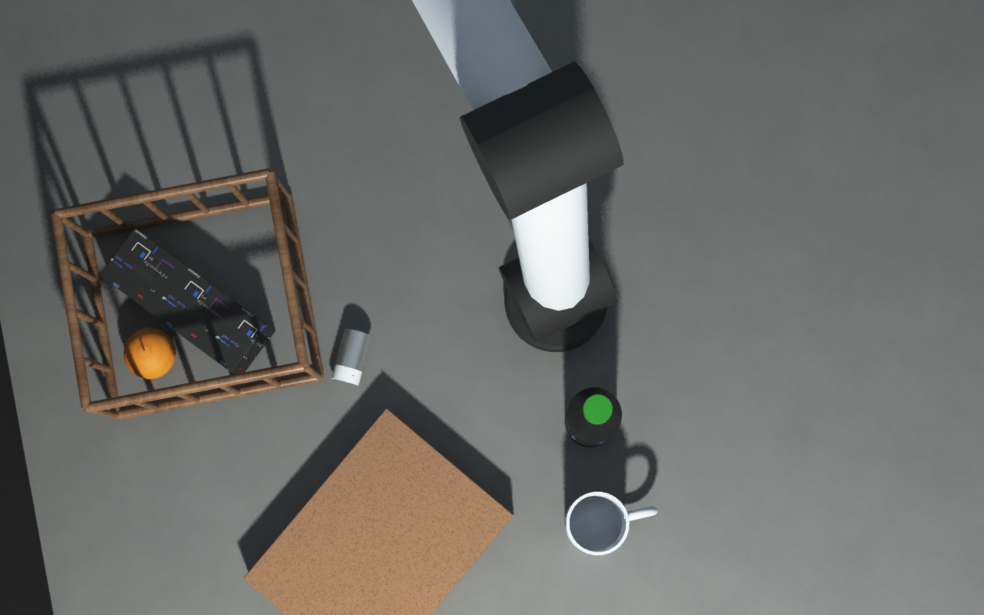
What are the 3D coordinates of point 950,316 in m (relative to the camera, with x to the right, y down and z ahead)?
(0.540, 0.010, 1.966)

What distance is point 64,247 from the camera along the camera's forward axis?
6.084 ft

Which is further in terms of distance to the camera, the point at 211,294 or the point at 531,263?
the point at 211,294

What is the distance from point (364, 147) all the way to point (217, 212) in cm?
19.1

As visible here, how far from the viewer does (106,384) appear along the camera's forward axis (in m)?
1.97

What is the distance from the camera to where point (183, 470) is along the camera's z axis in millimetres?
1964

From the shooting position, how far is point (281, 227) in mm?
1851

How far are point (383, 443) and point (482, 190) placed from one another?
32.7cm

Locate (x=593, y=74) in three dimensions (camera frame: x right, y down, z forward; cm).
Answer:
(12.2, -28.0, 201.3)

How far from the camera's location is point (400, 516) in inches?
74.97

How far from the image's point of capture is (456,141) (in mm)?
2007

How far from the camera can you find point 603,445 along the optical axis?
6.420 ft

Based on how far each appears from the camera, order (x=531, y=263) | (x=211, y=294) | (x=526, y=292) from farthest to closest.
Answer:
(x=211, y=294)
(x=526, y=292)
(x=531, y=263)

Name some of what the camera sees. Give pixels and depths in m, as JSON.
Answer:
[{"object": "battery", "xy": [351, 357], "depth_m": 1.944}, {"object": "box", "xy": [187, 302], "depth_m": 1.923}]

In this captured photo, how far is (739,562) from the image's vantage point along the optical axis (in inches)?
76.22

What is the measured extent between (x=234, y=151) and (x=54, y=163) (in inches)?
8.62

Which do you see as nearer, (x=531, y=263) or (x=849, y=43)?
(x=531, y=263)

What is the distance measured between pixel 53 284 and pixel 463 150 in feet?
1.69
